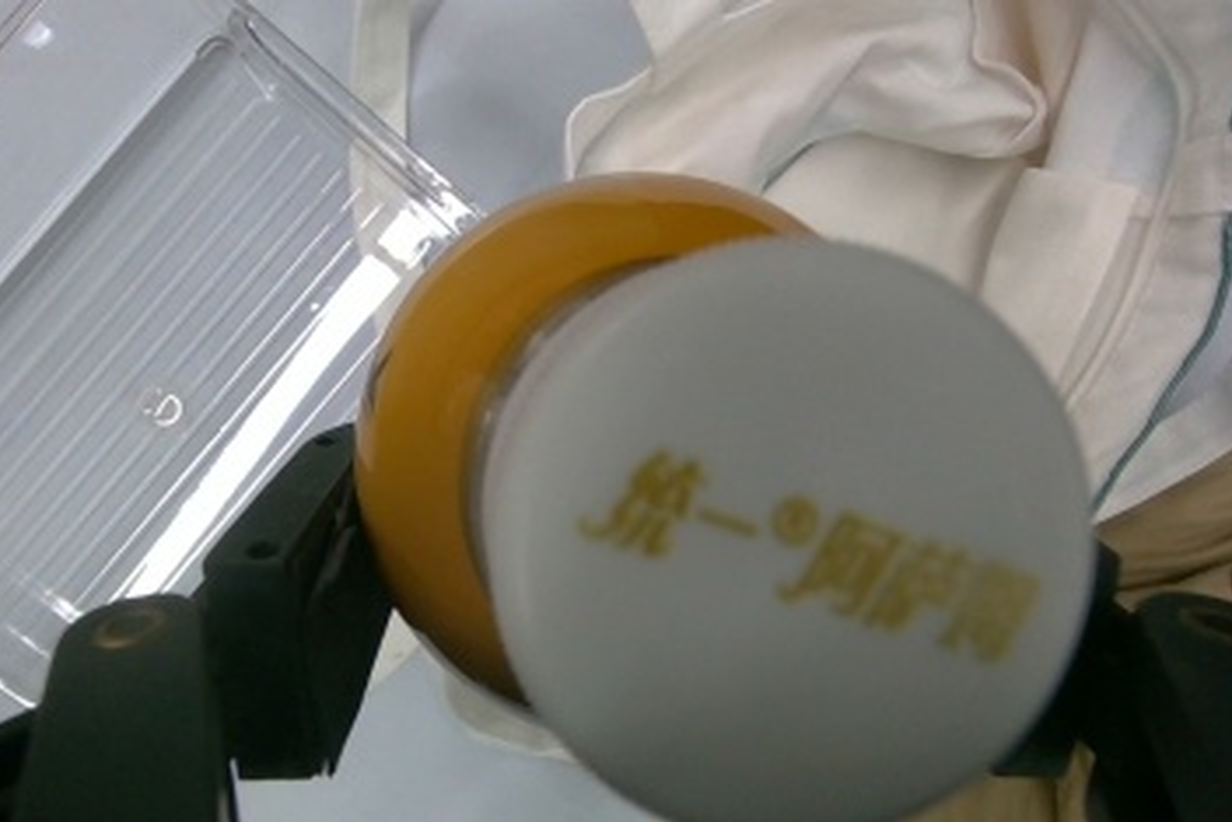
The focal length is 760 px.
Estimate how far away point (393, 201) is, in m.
0.299
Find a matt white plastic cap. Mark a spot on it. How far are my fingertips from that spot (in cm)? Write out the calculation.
Where the fingertips would meet: pixel (614, 470), depth ~ 11.4 cm
Matt white plastic cap: pixel (782, 501), depth ~ 4.9 cm
Forward = object depth - fingertip depth = 4.9 - 11.4 = -6.5 cm
Right of the fingertips ~ 0.5 cm
Down from the fingertips ~ -0.2 cm
Straight-line distance = sqrt(forward**2 + right**2 + down**2) = sqrt((-6.5)**2 + 0.5**2 + (-0.2)**2) = 6.5 cm
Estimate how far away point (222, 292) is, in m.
0.296
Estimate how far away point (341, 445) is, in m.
0.096
